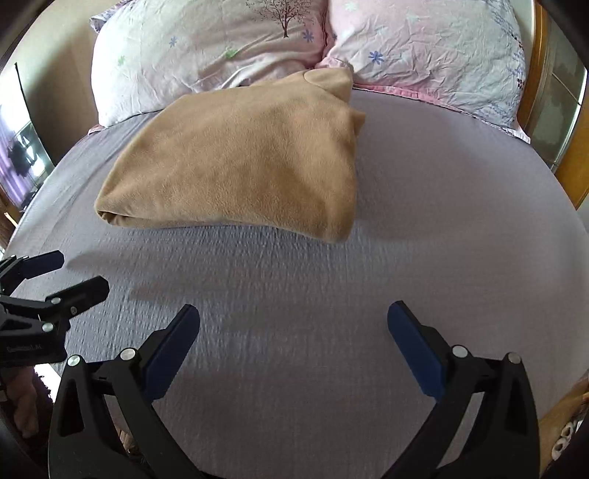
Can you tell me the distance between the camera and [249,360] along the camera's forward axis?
10.8 centimetres

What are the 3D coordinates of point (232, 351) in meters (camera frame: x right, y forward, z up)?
(-0.034, 0.111, -0.060)

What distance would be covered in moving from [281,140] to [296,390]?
0.478ft

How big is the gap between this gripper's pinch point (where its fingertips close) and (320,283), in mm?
19

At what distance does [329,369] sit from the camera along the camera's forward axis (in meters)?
0.104

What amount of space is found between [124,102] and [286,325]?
515mm

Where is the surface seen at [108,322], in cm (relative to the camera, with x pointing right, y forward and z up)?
(-13.6, 11.6, -5.9)

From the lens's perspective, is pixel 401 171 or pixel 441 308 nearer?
pixel 441 308

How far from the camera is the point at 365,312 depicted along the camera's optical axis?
0.394 ft

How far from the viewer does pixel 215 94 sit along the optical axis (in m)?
0.179

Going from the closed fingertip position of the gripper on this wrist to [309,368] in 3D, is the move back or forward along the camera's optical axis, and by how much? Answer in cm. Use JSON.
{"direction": "back", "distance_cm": 2.5}

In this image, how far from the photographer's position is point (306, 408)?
0.092m

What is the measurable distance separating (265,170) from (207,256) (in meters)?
0.069

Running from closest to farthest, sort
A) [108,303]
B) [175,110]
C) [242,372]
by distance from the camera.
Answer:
1. [242,372]
2. [108,303]
3. [175,110]

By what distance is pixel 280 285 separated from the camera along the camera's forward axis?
132mm

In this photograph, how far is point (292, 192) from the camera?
123mm

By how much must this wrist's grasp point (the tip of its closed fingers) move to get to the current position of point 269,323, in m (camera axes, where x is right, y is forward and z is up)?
(-0.015, -0.010, -0.008)

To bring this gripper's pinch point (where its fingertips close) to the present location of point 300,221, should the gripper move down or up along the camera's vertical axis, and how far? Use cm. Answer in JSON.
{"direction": "up", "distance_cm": 4.7}

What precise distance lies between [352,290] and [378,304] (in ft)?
0.057

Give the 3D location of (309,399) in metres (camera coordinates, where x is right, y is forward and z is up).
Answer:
(0.007, 0.095, -0.080)

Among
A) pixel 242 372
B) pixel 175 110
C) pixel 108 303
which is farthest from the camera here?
pixel 175 110

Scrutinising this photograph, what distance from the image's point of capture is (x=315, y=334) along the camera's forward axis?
0.115 m

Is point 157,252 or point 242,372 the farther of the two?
point 157,252

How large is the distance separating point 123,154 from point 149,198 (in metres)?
0.071

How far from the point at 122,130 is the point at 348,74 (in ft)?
1.395

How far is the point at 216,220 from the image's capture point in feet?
0.424

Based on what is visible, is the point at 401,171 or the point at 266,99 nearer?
the point at 266,99
